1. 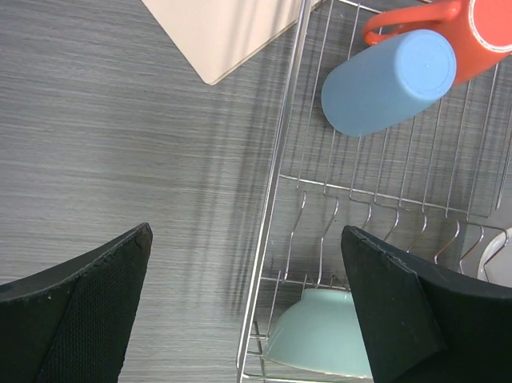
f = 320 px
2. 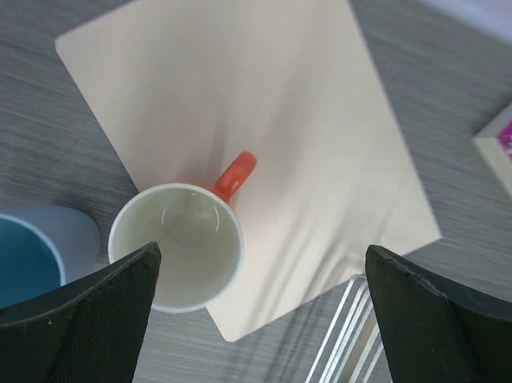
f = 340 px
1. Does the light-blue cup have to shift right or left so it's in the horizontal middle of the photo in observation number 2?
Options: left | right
right
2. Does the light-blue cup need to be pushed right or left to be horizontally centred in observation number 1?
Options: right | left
left
